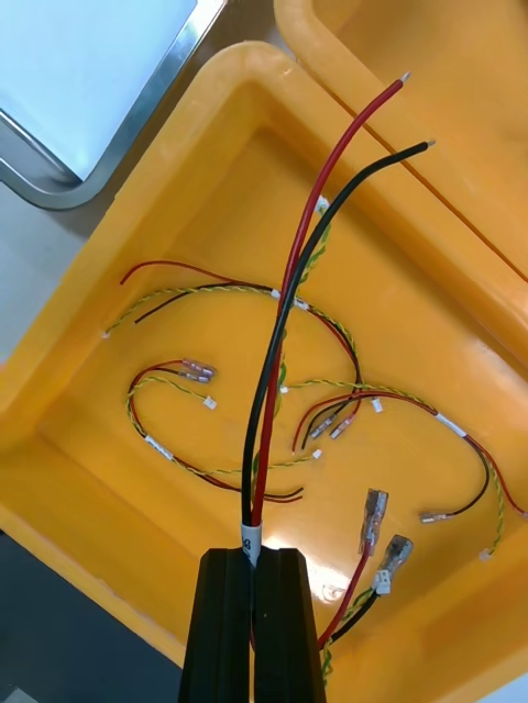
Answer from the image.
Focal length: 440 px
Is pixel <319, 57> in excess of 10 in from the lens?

no

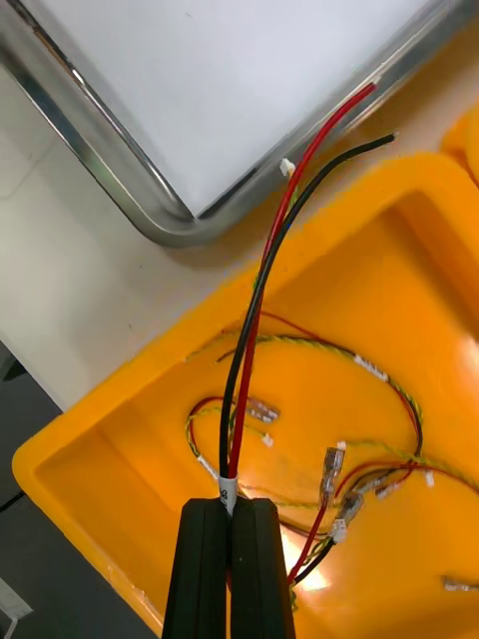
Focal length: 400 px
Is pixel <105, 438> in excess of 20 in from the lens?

no

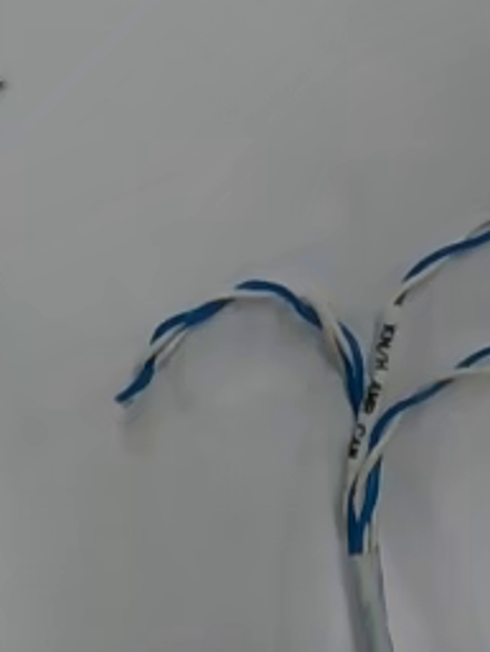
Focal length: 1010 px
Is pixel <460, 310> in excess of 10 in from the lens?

no

